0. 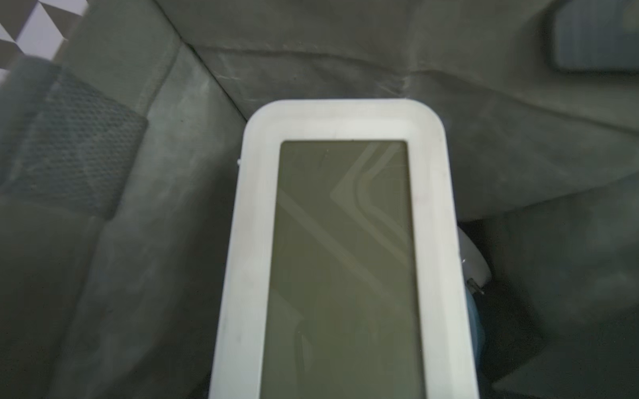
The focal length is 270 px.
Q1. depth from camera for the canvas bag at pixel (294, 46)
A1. Approximately 10.1 cm.

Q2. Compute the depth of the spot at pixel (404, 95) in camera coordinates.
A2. Approximately 11.2 cm.

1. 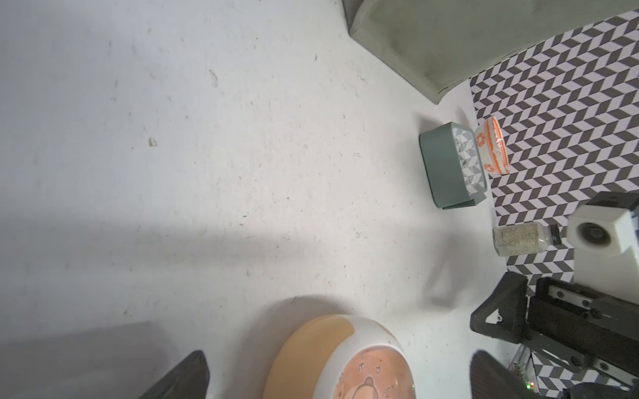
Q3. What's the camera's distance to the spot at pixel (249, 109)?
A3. Approximately 15.9 cm.

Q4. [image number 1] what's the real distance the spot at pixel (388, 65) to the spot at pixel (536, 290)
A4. Approximately 29.9 cm.

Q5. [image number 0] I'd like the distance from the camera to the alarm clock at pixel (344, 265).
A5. Approximately 8.0 cm.

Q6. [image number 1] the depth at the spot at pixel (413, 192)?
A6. Approximately 34.3 cm.

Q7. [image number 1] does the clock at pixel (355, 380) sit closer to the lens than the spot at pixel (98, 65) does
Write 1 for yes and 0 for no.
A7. 0

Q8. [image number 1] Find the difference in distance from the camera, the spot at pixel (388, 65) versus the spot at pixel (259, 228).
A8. Approximately 21.3 cm.

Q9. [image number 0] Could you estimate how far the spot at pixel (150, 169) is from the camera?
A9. Approximately 9.8 cm.

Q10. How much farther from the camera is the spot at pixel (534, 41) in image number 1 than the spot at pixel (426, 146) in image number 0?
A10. 19.1 cm.

